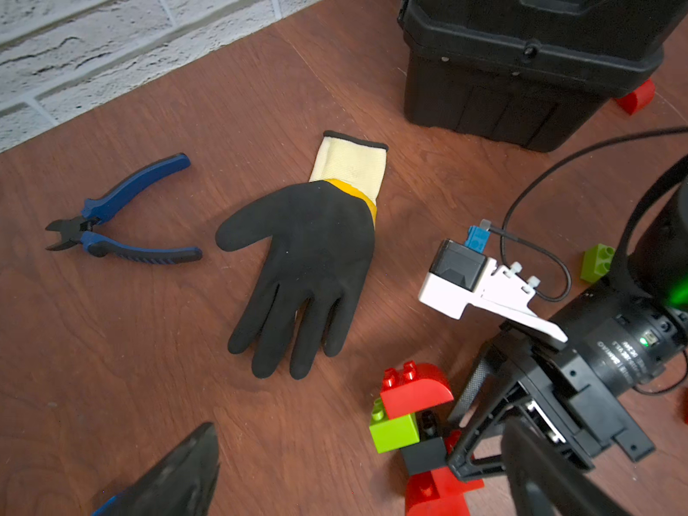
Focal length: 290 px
Question: Give me the depth of the spot at column 114, row 268. Report lengths in centimetres.
Answer: 30.5 centimeters.

Question: Give me the depth of the spot at column 210, row 200. Report lengths in centimetres.
Answer: 32.6 centimeters.

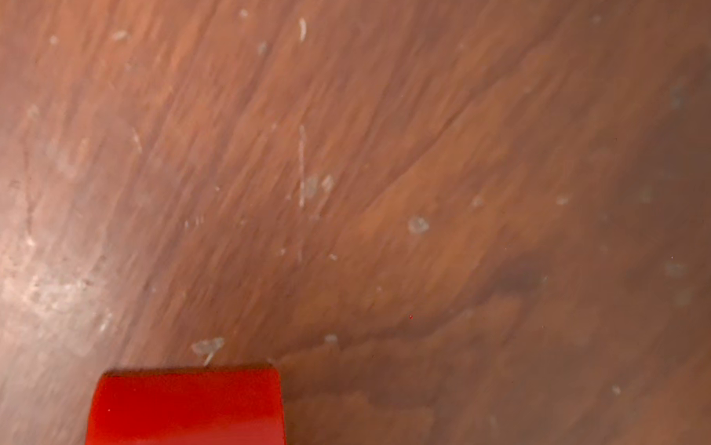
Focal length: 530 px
Question: Give me the depth of the spot at column 526, row 306. Report lengths in centimetres.
Answer: 10.0 centimeters.

Question: Give me the depth of the spot at column 187, row 87. Report lengths in centimetres.
Answer: 8.0 centimeters.

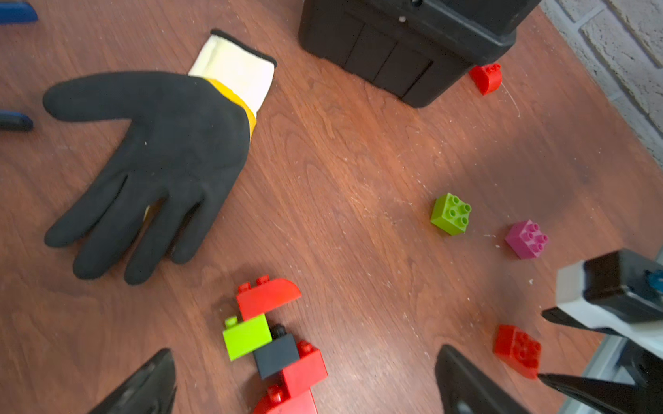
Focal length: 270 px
Question: Give me the depth of the spot at column 105, row 354. Report lengths in centimetres.
Answer: 17.8 centimeters.

Question: Give me the depth of the spot at column 115, row 274. Report lengths in centimetres.
Answer: 19.3 centimeters.

